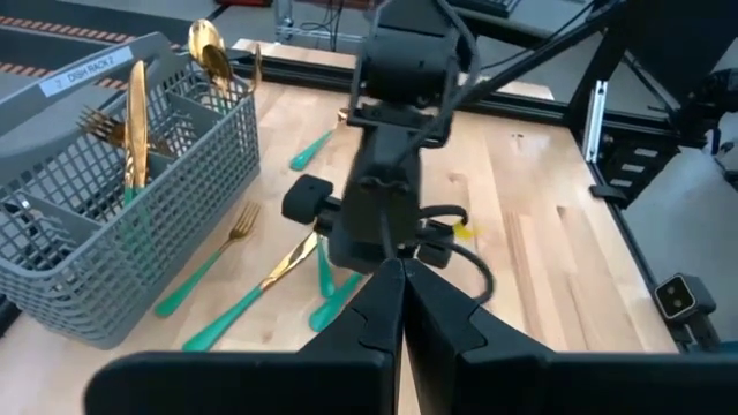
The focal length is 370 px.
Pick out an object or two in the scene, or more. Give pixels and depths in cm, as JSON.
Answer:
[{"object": "fork", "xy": [194, 281], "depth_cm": 42.2}]

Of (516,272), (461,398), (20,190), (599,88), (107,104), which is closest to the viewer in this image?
(461,398)

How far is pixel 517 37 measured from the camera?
1.01 metres

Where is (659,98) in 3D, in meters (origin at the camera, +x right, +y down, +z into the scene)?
(2.126, -0.834, 2.730)

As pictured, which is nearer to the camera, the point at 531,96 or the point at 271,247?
the point at 271,247

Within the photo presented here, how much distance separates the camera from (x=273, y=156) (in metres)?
0.59

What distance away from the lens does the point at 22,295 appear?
0.30 metres

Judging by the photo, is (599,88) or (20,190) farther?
(599,88)

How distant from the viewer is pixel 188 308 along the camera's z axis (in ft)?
1.31

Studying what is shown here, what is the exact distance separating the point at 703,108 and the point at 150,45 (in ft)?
3.10

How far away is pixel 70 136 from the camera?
337 mm

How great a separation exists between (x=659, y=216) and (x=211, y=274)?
240.1 centimetres

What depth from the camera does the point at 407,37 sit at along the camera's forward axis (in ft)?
0.93

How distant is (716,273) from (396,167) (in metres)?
2.29

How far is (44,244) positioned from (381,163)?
0.33 metres

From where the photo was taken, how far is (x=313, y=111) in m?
0.69

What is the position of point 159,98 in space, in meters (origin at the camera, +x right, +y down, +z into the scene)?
(-0.246, -0.131, 0.430)

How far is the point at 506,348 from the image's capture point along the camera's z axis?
0.190 feet
